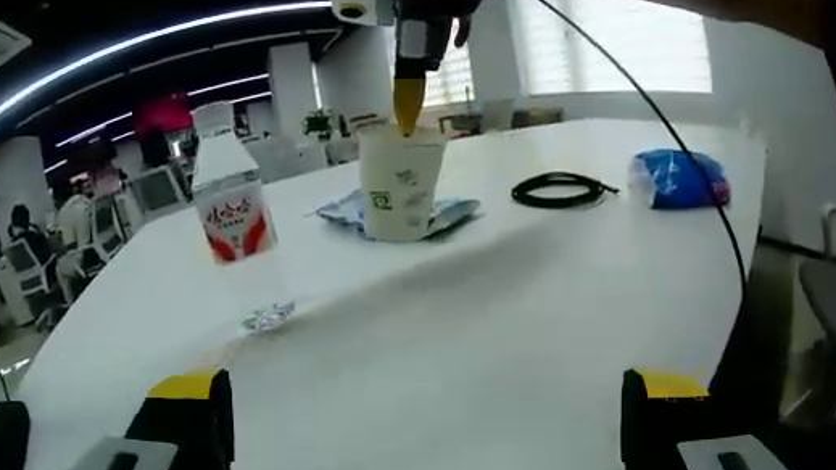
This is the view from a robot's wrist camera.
> Sweeping across the image from its left edge, which of the paper cup or the small blue packet at column 669, row 179 would the gripper draw level with first?
the paper cup
> Would cropping away the right half of the photo leave the small blue packet at column 669, row 179 in it?
no
> If two balls were rolled at equal speed straight from the camera, one to the small blue packet at column 669, row 179 and one to the paper cup, which object would be hit first, the paper cup or the small blue packet at column 669, row 179?
the paper cup
> Would it be correct to say the paper cup sits farther from the lens than the small blue packet at column 669, row 179?
no
